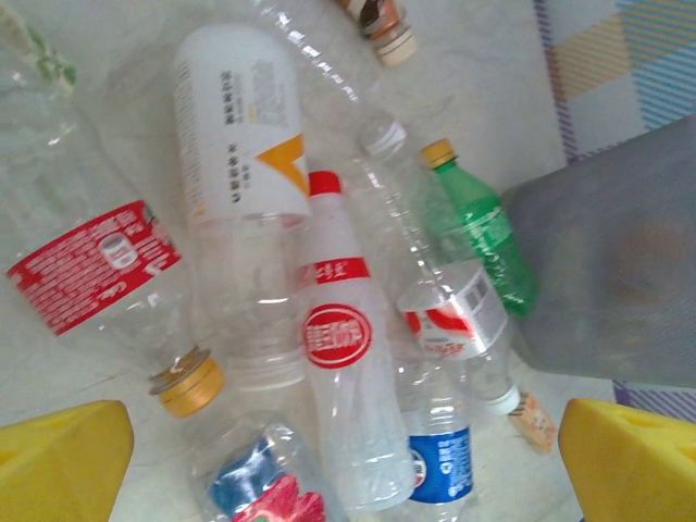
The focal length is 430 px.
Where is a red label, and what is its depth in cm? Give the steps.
Pixel: (92, 265)
Endpoints: (72, 230), (115, 301)
Size in pixels = √((115 − 72)² + (301 − 230)²) = 83 px
True size ≈ 3.0 cm
Depth = focal length × true size / size in pixels = 430 × 3.0 / 83 = 15.5 cm
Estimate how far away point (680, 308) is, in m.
0.294
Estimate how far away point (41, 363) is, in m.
0.195
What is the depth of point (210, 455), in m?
0.233
